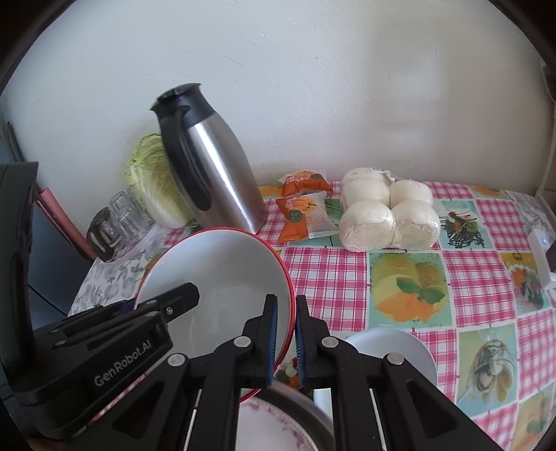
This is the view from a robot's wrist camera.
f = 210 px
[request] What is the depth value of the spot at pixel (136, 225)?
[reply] Depth: 44.8 cm.
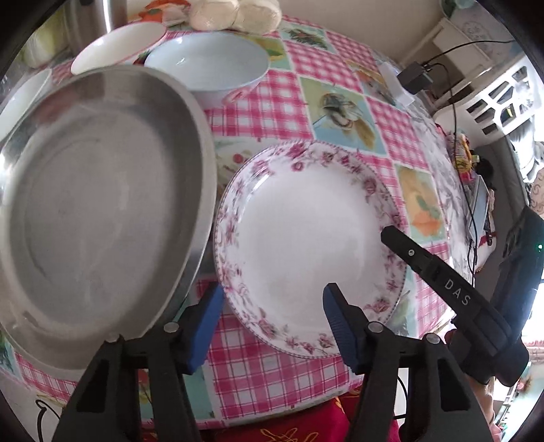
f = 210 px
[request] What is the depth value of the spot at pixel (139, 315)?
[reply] Depth: 9.3 cm.
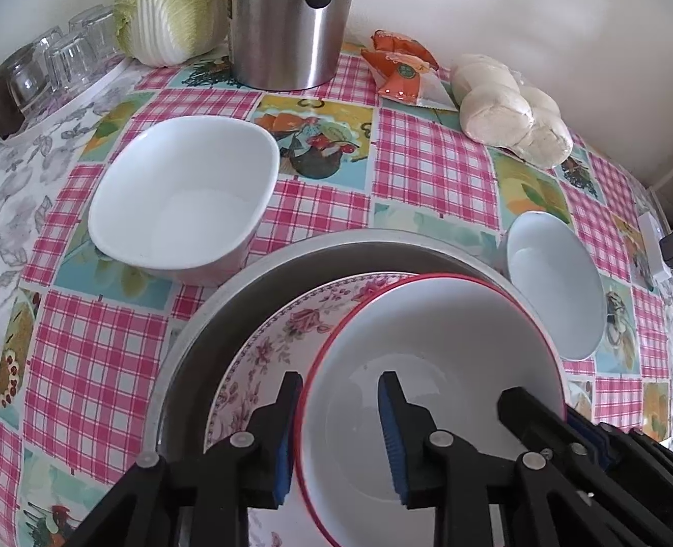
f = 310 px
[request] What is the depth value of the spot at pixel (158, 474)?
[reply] Depth: 5.7 cm.
